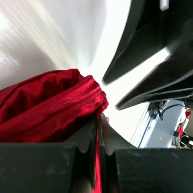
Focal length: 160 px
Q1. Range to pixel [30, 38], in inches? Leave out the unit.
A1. 5.2

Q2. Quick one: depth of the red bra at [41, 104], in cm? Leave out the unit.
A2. 10.3

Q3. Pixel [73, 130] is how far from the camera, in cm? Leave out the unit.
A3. 11.5

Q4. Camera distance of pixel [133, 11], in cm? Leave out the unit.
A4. 12.8

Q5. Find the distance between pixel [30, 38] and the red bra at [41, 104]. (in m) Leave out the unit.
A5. 0.066

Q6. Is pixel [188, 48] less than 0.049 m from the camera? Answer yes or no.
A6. no

